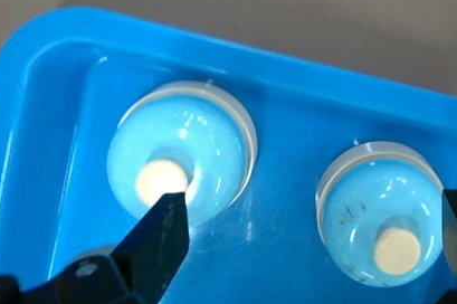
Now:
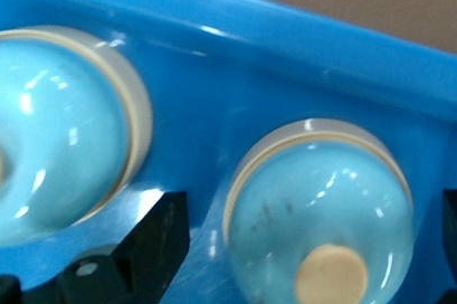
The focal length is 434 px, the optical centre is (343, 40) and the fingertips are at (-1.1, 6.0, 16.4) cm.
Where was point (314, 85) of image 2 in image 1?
[373, 119]
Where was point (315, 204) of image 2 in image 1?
[380, 203]
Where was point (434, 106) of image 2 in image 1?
out of view
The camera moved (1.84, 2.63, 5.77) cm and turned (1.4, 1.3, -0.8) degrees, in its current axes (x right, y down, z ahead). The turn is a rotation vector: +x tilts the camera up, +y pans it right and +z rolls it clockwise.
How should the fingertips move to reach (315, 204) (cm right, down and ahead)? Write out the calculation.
Match in image 1: (380, 203)
Lens distortion: small
With the camera's turn undone = (380, 203) rotated by (-1.4, -1.3, 0.8) degrees = (368, 215)
Shift in x = 368 − 315 = 53 px
Pixels from centre = 368 − 343 = 25 px
Depth = (focal length × move right − pixels from centre × move ahead) / shift = (434 × 1.84 − 25 × 5.77) / 53 = (798.56 − 144.25) / 53 = 654.31 / 53 = 12.3 cm
Right of the camera = (x − centre x) × depth / focal length = (315 − 343) × 12.3 / 434 = -0.8 cm
Down from the camera = (y − centre y) × depth / focal length = (204 − 40) × 12.3 / 434 = 4.6 cm
Offset = (right, down, depth) − fingertips = (-0.8, 4.6, 12.3) − (-1.1, 6.0, 16.4) = (0.3, -1.4, -4.1) cm
Would closing now pinch that exact spot? maybe
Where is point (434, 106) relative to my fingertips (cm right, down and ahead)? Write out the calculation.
Match in image 1: out of view, so can't triangulate
Estimated depth ≈ 14.7 cm
Right of the camera = (x − centre x) × depth / focal length = (434 − 343) × 14.7 / 434 = 3.1 cm
Down from the camera = (y − centre y) × depth / focal length = (106 − 40) × 14.7 / 434 = 2.2 cm
Offset = (right, down, depth) − fingertips = (3.1, 2.2, 14.7) − (-1.1, 6.0, 16.4) = (4.2, -3.8, -1.7) cm
Would closing now pinch that exact spot? no
